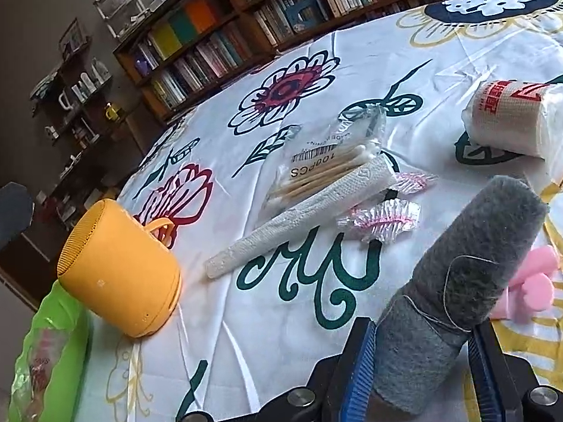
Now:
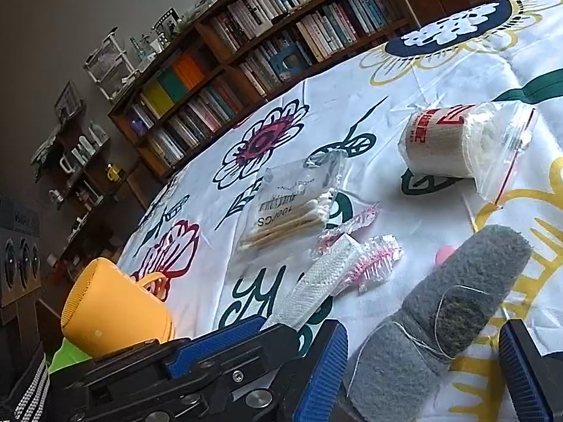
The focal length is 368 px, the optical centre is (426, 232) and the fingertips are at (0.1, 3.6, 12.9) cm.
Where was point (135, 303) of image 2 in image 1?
[143, 251]
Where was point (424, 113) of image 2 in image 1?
[493, 83]
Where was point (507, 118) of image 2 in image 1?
out of view
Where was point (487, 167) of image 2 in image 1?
[555, 149]
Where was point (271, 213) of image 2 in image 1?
[306, 163]
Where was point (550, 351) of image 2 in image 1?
out of view
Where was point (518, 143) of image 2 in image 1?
out of view
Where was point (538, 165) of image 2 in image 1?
out of view
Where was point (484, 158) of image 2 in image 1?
[553, 139]
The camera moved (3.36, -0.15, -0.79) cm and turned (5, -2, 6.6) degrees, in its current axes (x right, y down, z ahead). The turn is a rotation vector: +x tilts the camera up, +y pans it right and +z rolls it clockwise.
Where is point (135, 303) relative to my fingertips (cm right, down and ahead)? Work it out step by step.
Match in image 1: (143, 251)
Lens distortion: too large to triangulate
Depth by eye ≈ 19.4 cm
Right of the camera ≈ -20.4 cm
Down from the camera ≈ 5.0 cm
From the fingertips = (right, down, depth) − fingertips = (-20.4, 5.0, 19.4) − (0.1, 3.6, 12.9) = (-20.5, 1.4, 6.5) cm
Would the fingertips close on that exact spot? no
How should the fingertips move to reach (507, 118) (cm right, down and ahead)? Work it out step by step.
Match in image 1: out of view, so can't triangulate
Depth by eye ≈ 17.5 cm
Right of the camera ≈ 4.1 cm
Down from the camera ≈ -5.7 cm
From the fingertips = (right, down, depth) − fingertips = (4.1, -5.7, 17.5) − (0.1, 3.6, 12.9) = (4.0, -9.3, 4.6) cm
Would the fingertips close on that exact spot? no
